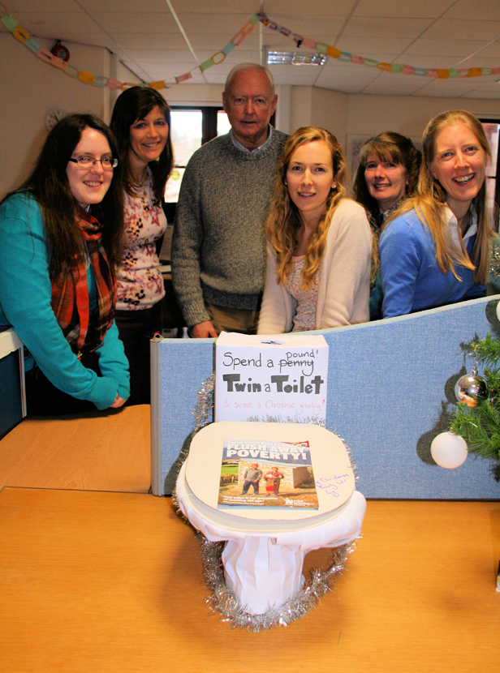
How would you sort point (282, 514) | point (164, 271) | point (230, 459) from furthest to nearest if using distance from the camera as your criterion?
point (164, 271) → point (230, 459) → point (282, 514)

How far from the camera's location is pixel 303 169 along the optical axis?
5.14ft

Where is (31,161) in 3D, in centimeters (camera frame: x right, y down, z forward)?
(-230, -184, 552)

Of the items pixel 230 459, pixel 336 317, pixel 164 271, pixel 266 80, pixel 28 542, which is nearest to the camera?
pixel 230 459

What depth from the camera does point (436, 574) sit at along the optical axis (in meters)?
0.91

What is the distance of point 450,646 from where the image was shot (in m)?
0.77

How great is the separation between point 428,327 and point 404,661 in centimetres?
57

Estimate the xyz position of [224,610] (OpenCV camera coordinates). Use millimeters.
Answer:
(-39, 424, 809)

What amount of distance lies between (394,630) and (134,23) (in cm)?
525

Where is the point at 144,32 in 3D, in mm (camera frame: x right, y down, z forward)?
(-1000, -2871, 4953)

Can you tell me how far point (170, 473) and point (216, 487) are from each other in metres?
0.39

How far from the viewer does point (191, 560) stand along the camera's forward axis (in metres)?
0.94

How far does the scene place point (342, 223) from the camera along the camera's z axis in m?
1.50

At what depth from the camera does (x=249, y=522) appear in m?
0.68

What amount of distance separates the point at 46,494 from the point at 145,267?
1.13 meters

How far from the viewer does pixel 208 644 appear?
0.77 meters

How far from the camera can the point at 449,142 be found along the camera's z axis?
140 centimetres

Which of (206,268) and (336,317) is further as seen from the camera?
(206,268)

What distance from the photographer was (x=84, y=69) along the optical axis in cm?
548

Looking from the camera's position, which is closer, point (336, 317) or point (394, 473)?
point (394, 473)

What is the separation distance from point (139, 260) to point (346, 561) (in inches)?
56.2

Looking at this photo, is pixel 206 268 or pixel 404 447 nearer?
pixel 404 447

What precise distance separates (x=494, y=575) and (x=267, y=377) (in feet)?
1.72
